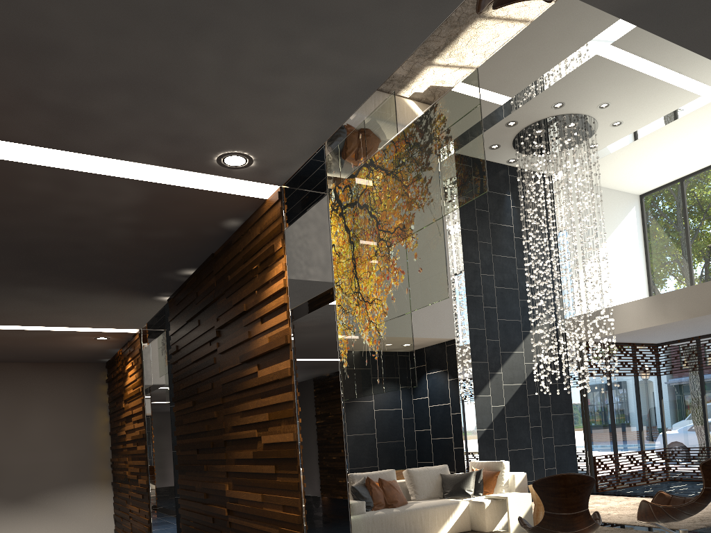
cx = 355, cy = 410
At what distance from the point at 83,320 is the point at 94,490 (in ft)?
12.5

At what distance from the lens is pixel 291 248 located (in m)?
3.49

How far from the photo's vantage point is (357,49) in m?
2.31

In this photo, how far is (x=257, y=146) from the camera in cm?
300

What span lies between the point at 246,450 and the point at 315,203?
169 cm

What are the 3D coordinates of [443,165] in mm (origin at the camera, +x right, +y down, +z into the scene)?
(604, -1683, 4116)

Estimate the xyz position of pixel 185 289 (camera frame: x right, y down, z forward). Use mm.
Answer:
(-1524, -1078, 5352)

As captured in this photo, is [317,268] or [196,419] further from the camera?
[196,419]

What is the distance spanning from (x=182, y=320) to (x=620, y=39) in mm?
6369

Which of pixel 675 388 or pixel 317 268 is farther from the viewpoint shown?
pixel 675 388

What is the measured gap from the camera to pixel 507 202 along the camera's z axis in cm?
1052

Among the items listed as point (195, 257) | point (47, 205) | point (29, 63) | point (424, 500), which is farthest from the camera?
point (424, 500)

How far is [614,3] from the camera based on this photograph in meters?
2.15

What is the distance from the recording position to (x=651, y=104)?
8.88 m

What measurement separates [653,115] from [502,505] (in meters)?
6.58

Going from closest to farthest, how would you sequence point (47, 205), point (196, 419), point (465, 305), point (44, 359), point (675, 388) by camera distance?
1. point (47, 205)
2. point (196, 419)
3. point (44, 359)
4. point (465, 305)
5. point (675, 388)

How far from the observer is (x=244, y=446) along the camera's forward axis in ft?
13.7

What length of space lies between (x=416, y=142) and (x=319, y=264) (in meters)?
1.50

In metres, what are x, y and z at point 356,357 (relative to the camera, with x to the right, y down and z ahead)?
(0.01, -0.46, 5.23)

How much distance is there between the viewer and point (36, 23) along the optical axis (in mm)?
2053

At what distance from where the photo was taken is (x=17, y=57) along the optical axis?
7.27 feet

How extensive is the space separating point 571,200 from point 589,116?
133 cm

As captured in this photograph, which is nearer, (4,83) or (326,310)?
(4,83)
